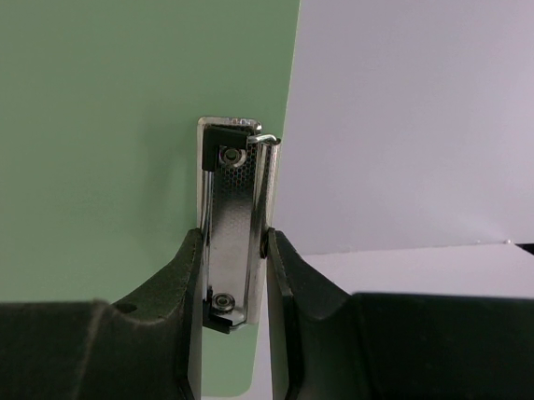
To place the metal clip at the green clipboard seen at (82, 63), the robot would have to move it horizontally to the left in the image.
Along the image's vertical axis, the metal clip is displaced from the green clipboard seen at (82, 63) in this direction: down.
